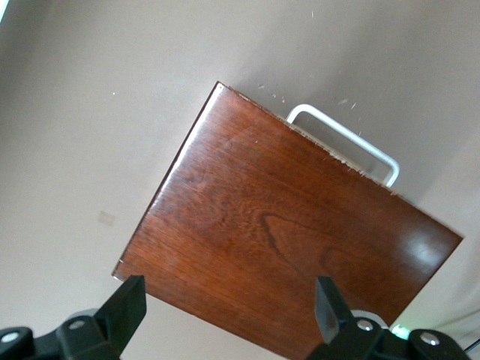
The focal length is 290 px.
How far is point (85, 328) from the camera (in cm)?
10.6
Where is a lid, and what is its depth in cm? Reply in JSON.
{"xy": [284, 233], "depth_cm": 33.6}
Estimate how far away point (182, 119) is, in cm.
50.3
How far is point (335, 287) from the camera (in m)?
0.13
